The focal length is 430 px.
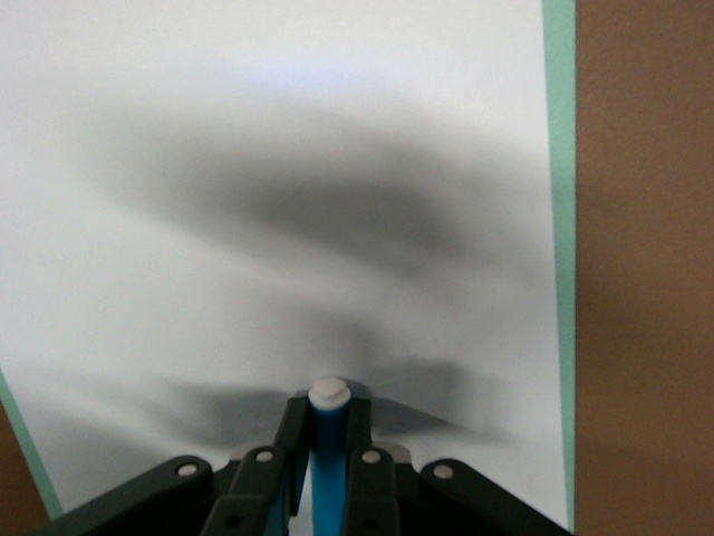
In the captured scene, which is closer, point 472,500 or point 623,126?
point 472,500

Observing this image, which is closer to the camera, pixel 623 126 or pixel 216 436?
pixel 623 126

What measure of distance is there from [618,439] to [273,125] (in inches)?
6.81

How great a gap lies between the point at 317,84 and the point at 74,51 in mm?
77

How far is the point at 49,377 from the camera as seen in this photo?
0.545 ft

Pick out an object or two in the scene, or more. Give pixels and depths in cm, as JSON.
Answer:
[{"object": "blue marker", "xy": [327, 467], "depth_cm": 15.0}]

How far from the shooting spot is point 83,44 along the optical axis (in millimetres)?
133

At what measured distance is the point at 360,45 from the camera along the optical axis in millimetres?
131

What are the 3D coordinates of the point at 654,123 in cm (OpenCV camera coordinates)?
(9.3, -4.6, 13.5)

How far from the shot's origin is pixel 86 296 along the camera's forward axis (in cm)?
15.6

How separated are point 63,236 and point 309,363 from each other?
9.8 centimetres

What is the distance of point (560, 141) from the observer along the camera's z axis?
136mm

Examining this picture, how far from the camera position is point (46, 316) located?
0.16 meters

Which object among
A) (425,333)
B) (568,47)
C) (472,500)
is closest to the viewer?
(472,500)

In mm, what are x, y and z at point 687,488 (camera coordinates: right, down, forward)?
(131, 87, 172)

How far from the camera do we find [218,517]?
89mm

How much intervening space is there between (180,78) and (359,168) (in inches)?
2.48

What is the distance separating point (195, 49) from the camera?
13.2cm
